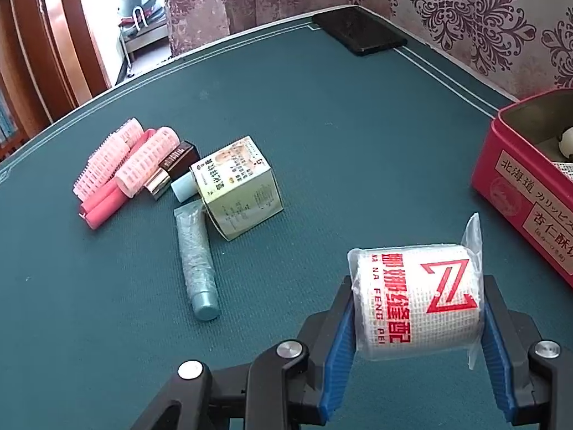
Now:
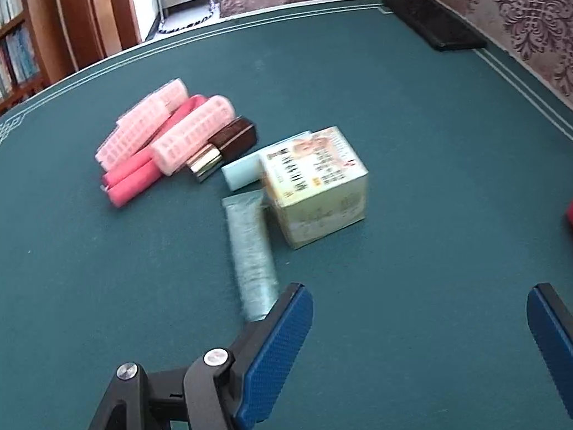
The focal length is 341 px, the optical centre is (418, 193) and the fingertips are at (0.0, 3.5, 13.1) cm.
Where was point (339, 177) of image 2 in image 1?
[248, 174]
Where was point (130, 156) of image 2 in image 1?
[100, 187]
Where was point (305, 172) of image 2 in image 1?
[224, 174]
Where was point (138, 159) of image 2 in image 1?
[106, 188]
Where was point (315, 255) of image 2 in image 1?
[245, 243]
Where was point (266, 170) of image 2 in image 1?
[196, 178]
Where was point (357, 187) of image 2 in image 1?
[266, 181]
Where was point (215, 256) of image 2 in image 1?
[169, 255]
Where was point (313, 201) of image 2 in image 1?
[230, 197]
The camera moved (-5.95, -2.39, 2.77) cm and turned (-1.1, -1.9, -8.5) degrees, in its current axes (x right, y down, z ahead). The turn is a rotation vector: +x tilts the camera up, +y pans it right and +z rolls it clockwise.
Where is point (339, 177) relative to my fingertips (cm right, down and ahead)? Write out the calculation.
Same point in image 1: (248, 174)
Lens distortion: too large to triangulate
Depth by eye ≈ 18.2 cm
Right of the camera = (x - centre x) * depth / focal length = (339 - 418) * 18.2 / 341 = -4.2 cm
Down from the camera = (y - centre y) * depth / focal length = (177 - 193) * 18.2 / 341 = -0.9 cm
From the fingertips = (right, down, depth) - fingertips = (-4.2, -0.9, 18.2) - (0.0, 3.5, 13.1) = (-4.2, -4.4, 5.1) cm
Between the fingers? no
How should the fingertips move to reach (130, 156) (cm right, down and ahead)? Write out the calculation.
Same point in image 1: (100, 187)
Lens distortion: too large to triangulate
Depth by eye ≈ 19.6 cm
Right of the camera ≈ -22.6 cm
Down from the camera ≈ -2.9 cm
From the fingertips = (right, down, depth) - fingertips = (-22.6, -2.9, 19.6) - (0.0, 3.5, 13.1) = (-22.6, -6.4, 6.5) cm
Between the fingers? no
